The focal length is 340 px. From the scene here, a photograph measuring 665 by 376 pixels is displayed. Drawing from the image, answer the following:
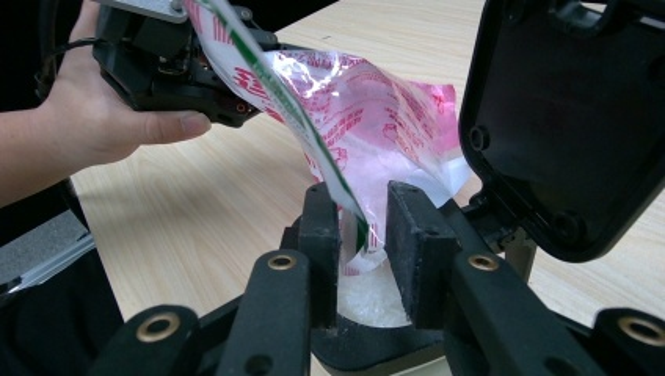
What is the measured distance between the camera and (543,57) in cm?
9.8

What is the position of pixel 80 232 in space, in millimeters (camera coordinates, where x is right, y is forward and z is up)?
(-974, 1312, -175)

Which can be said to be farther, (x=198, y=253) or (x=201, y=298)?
(x=198, y=253)

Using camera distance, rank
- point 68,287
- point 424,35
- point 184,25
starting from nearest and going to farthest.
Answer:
point 184,25 → point 68,287 → point 424,35

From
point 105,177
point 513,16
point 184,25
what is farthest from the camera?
point 105,177

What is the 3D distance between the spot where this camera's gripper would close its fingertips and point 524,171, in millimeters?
59

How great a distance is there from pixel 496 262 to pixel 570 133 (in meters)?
0.052

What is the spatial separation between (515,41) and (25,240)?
1796mm

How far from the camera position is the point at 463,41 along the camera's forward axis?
41.9cm

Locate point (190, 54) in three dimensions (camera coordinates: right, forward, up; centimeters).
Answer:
(-8.1, 19.4, 7.7)

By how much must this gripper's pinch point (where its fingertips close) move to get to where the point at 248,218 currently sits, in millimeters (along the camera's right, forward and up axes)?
(-76, 164, -19)

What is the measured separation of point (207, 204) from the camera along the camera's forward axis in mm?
298

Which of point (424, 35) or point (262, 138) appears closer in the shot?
point (262, 138)

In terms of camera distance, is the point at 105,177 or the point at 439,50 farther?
the point at 439,50

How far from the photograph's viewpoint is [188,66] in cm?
19.4

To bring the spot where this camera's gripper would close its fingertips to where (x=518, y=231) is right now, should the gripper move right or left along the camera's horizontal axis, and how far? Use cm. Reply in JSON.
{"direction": "right", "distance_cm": 5.9}

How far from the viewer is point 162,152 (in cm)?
37.4

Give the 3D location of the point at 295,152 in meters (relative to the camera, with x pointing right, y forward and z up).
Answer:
(-0.035, 0.327, 0.033)

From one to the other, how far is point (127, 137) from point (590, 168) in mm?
227

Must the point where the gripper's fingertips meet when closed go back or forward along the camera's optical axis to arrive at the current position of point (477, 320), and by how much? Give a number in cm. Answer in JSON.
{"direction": "back", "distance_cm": 5.3}

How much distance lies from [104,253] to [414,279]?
0.294 meters

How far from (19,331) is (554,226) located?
391 mm

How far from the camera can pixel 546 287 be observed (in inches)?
7.53

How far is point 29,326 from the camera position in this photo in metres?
0.286

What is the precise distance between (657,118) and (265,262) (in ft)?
0.291

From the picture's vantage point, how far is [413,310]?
7.9cm

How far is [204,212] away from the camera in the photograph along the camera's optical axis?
293mm
